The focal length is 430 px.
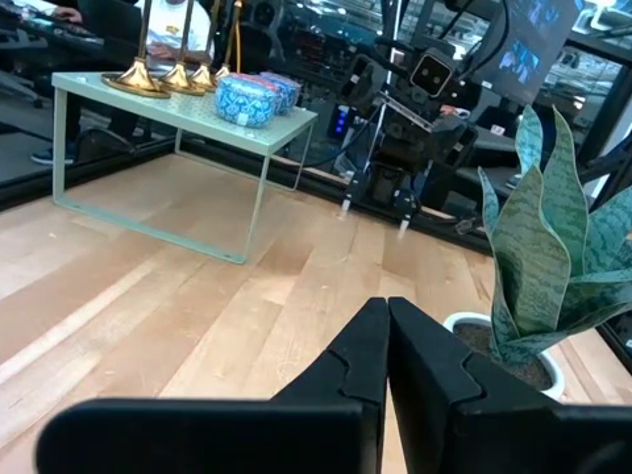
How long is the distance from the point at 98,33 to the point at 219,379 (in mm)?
2347

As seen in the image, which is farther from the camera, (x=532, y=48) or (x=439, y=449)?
(x=532, y=48)

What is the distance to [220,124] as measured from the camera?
433 mm

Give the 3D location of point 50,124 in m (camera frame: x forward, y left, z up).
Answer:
(3.272, 1.954, 0.832)

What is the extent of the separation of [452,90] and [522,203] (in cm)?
38.5

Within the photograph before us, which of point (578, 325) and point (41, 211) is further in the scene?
point (41, 211)

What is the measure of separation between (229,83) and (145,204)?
19.2 cm

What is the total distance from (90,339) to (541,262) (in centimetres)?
30.7

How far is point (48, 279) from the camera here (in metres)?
0.359

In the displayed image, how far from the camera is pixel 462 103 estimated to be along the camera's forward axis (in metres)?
0.566

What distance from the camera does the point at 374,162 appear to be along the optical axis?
28.38 inches

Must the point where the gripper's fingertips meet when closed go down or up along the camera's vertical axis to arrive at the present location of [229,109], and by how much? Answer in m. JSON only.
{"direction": "up", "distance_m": 0.150}

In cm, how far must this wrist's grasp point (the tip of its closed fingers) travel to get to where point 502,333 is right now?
22.5

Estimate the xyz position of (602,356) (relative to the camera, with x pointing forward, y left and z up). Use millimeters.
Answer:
(514, -366, -152)

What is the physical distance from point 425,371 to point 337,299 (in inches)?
15.48

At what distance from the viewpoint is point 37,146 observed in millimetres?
2828

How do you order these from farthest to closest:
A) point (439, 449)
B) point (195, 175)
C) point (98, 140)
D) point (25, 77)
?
point (25, 77) > point (195, 175) > point (98, 140) > point (439, 449)

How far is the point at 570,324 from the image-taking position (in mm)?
258

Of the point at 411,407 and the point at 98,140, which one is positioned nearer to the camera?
the point at 411,407

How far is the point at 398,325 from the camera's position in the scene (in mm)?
86

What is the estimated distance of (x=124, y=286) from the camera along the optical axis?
1.243 ft

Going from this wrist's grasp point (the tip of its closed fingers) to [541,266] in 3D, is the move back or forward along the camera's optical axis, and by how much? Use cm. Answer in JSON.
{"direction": "forward", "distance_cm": 13.0}

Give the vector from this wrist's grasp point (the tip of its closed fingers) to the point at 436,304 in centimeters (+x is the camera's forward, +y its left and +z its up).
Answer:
(40.4, -13.0, -6.3)

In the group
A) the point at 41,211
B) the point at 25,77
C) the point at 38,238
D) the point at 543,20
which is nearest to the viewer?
the point at 38,238

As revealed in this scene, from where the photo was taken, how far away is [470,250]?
73.2cm

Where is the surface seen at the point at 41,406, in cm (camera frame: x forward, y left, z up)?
(25.6, 15.9, -9.9)

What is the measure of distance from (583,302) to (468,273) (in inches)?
15.61
